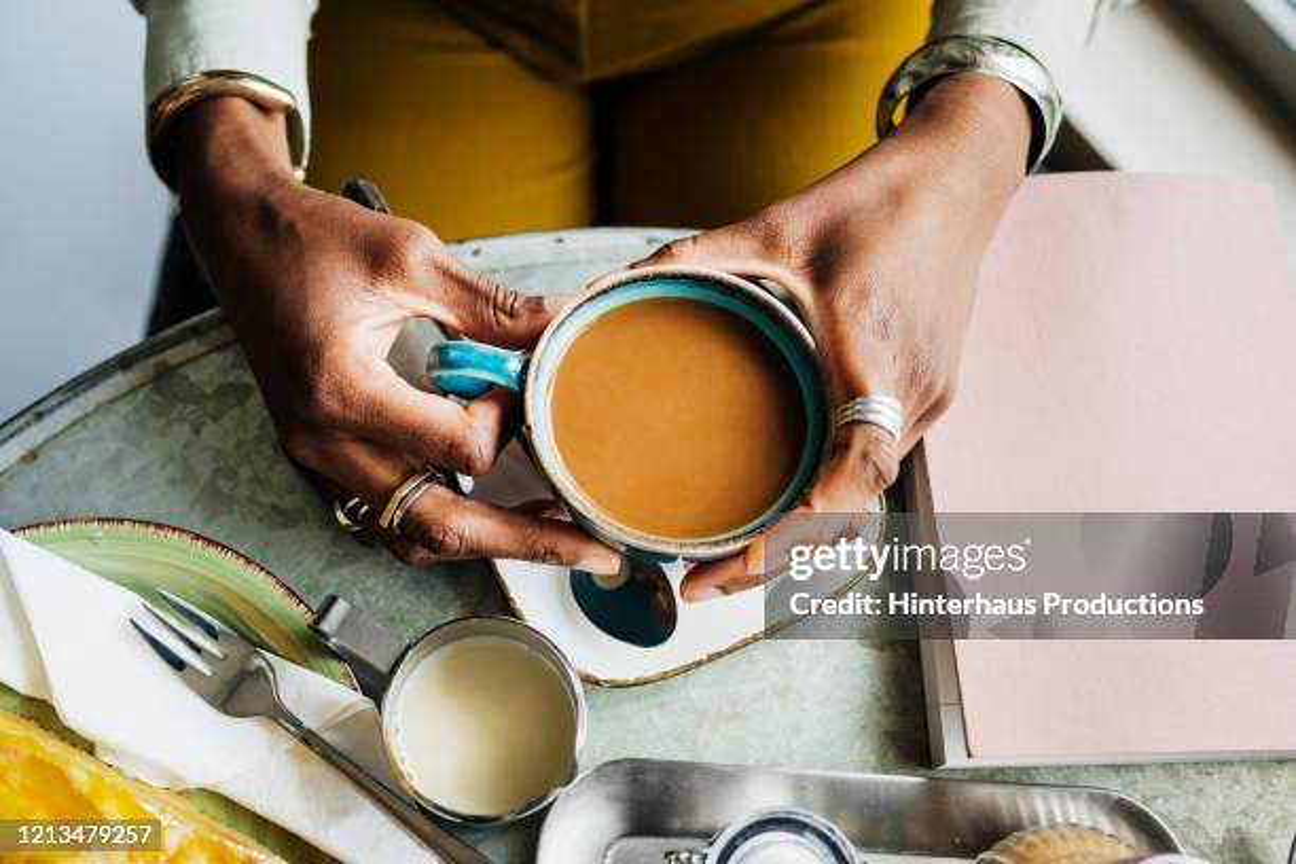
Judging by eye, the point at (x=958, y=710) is 549 millimetres from the camera.
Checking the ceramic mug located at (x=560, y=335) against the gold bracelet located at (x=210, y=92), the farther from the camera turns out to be the gold bracelet.
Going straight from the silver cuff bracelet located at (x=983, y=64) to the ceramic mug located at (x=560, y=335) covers 211 millimetres.
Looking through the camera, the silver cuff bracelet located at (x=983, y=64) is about 595 millimetres away.
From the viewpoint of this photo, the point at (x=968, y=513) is 573 millimetres away.
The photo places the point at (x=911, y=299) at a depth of 543 millimetres.
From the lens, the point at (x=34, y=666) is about 530 millimetres away.
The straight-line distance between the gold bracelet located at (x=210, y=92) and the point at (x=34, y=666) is 212 millimetres.
